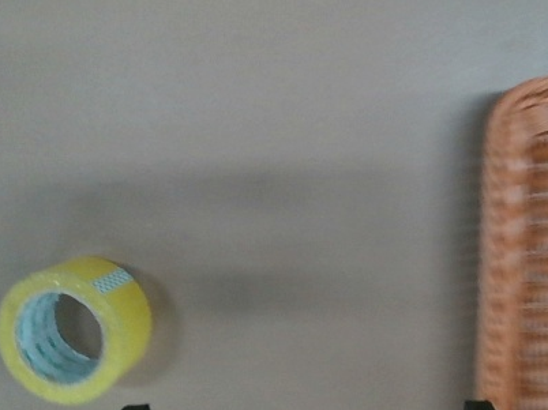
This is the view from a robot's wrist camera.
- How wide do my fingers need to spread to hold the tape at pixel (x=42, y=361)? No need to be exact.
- It's about 12 cm across.
